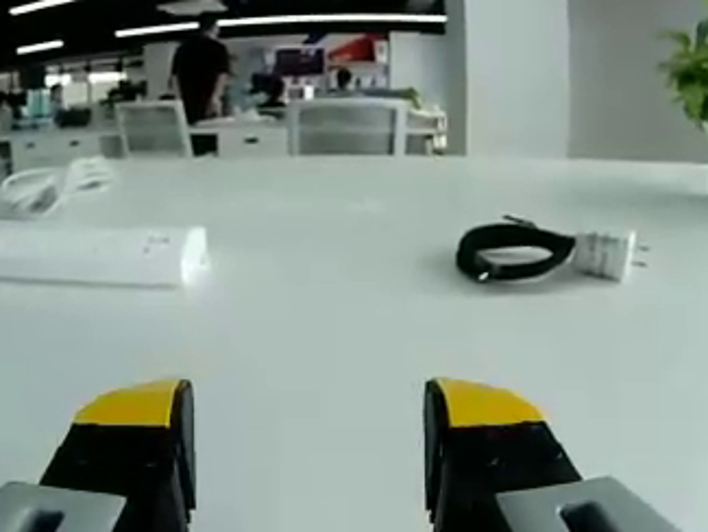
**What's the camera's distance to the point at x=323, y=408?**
I'd say 20.7 centimeters.

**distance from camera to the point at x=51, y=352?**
Depth: 22.4 centimeters.

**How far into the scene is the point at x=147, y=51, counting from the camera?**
It's roughly 418.9 centimeters from the lens.

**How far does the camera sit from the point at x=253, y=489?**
Looks like 15.2 centimeters.

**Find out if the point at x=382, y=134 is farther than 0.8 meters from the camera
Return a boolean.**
true

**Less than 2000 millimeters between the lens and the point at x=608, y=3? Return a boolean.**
false

